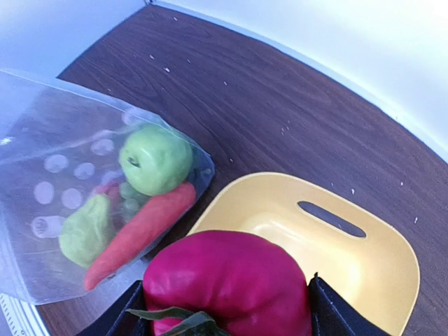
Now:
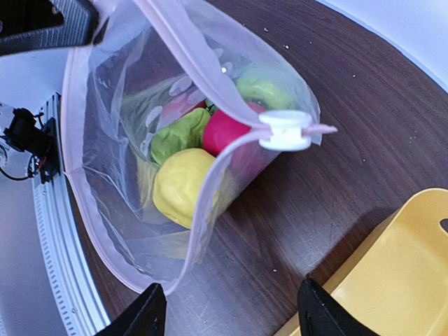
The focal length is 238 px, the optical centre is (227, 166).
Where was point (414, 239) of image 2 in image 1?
[292, 227]
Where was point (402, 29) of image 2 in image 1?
[277, 26]
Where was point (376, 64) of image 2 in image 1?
[249, 66]
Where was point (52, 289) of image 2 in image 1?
[6, 318]
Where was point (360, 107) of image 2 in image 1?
[228, 111]
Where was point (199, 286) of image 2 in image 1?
[106, 293]
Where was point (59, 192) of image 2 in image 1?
[1, 231]
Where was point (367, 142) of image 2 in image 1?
[234, 143]
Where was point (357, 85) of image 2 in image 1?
[227, 91]
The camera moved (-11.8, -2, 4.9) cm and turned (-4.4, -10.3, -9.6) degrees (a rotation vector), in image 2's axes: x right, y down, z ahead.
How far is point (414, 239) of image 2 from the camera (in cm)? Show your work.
Match in image 1: (292, 227)
Lens distortion: too large to triangulate
Depth by eye ≈ 22.7 cm
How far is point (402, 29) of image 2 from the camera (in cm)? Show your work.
Match in image 1: (277, 26)
Lens distortion: too large to triangulate
Depth by eye ≈ 31.7 cm
